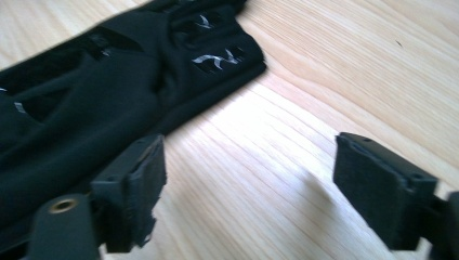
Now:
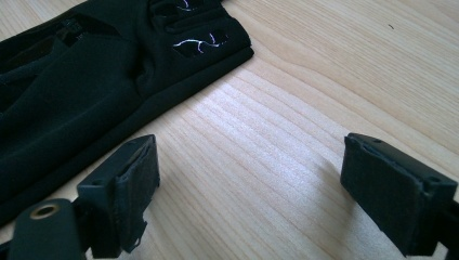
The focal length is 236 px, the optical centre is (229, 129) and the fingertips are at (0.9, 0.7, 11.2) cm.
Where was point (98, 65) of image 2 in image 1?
[124, 78]
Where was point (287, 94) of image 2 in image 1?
[299, 109]
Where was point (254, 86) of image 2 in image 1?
[268, 100]
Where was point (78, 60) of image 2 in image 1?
[106, 73]
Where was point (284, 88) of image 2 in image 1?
[296, 102]
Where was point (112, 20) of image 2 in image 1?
[135, 35]
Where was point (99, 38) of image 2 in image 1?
[124, 53]
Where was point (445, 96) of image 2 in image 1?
[450, 113]
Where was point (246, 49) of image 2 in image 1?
[259, 63]
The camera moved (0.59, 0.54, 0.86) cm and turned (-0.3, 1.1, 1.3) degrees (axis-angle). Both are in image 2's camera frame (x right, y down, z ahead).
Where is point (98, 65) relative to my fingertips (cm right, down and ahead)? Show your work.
Match in image 1: (124, 78)
Lens distortion: small
With the camera's turn undone = (124, 78) rotated by (0.3, -1.1, -1.3) degrees = (117, 79)
Parallax in x = 117 - 98 = 19 px
Pixels from centre = 117 - 229 = -112 px
Depth = (focal length · move right - pixels from centre · move ahead) / parallax = (236 · 0.59 - (-112) · 0.86) / 19 = (139.24 - (-96.32)) / 19 = 235.56 / 19 = 12.4 cm
Right of the camera = (x - centre x) · depth / focal length = (98 - 229) · 12.4 / 236 = -6.9 cm
Down from the camera = (y - centre y) · depth / focal length = (65 - 129) · 12.4 / 236 = -3.4 cm
Offset = (right, down, depth) - fingertips = (-6.9, -3.4, 12.4) - (0.9, 0.7, 11.2) = (-7.8, -4.1, 1.2) cm
If I closed now, would that point be between the fingertips? no
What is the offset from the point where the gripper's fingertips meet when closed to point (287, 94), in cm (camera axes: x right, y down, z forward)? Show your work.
Match in image 1: (299, 109)
Lens distortion: small
With the camera's turn undone = (299, 109) rotated by (0.3, -1.1, -1.3) degrees = (294, 106)
Parallax in y = 106 - 94 = 12 px
Pixels from centre = 106 - 129 = -23 px
Depth = (focal length · move down - pixels from centre · move ahead) / parallax = (236 · 0.54 - (-23) · 0.86) / 12 = (127.44 - (-19.78)) / 12 = 147.22 / 12 = 12.3 cm
Right of the camera = (x - centre x) · depth / focal length = (287 - 229) · 12.3 / 236 = 3.0 cm
Down from the camera = (y - centre y) · depth / focal length = (94 - 129) · 12.3 / 236 = -1.8 cm
Offset = (right, down, depth) - fingertips = (3.0, -1.8, 12.3) - (0.9, 0.7, 11.2) = (2.1, -2.5, 1.1) cm
If I closed now, would that point be between the fingertips? no
